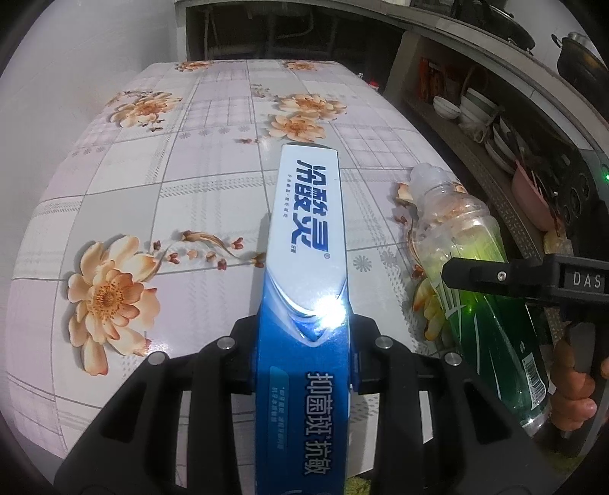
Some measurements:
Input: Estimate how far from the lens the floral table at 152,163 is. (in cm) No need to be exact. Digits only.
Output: 20
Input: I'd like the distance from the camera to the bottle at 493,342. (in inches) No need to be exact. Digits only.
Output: 4
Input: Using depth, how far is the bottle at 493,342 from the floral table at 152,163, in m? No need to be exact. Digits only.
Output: 0.33
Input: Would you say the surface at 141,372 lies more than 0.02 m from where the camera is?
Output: Yes
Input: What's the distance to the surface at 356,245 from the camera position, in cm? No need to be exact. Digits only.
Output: 18
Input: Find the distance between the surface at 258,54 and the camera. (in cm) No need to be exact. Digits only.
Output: 102
